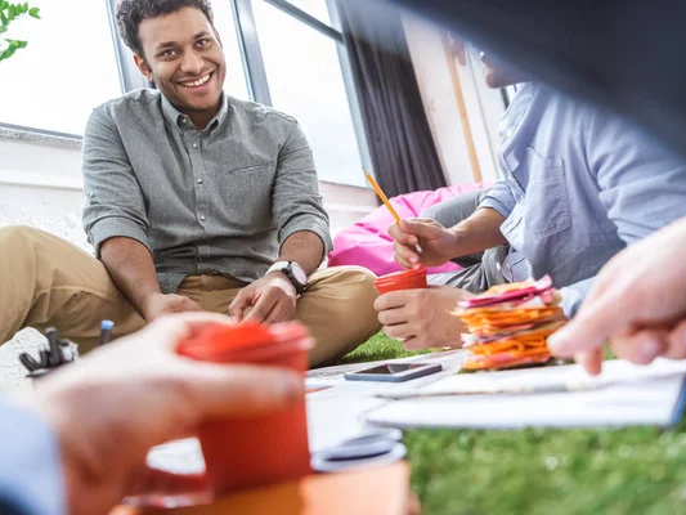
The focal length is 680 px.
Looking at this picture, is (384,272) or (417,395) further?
(384,272)

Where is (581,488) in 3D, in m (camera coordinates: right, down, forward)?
(0.16, 0.16, 0.46)

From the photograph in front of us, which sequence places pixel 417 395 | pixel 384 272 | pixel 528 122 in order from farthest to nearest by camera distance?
pixel 384 272 → pixel 528 122 → pixel 417 395

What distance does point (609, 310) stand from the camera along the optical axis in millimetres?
584

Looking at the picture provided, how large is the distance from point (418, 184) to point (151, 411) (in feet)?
13.0

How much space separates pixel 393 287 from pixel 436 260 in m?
0.32

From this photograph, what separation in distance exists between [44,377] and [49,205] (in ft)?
4.32

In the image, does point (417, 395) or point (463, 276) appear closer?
point (417, 395)

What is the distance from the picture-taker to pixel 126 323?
168 cm

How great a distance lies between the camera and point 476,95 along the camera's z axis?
15.7ft

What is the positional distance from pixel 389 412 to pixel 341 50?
157 inches

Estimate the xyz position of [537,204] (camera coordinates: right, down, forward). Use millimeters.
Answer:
(363, -100, 1264)

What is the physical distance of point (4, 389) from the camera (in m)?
1.81

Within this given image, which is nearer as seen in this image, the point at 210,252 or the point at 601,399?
the point at 601,399

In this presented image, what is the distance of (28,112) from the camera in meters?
2.29

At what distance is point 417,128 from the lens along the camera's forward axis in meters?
4.53

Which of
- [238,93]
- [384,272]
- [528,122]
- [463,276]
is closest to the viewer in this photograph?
[528,122]

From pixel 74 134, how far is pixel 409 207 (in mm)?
1599

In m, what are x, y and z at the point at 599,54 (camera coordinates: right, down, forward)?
(0.15, -0.12, 0.41)

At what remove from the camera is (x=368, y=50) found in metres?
4.43

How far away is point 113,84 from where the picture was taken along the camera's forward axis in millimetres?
2610

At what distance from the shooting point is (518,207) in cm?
149

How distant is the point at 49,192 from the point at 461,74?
3422mm
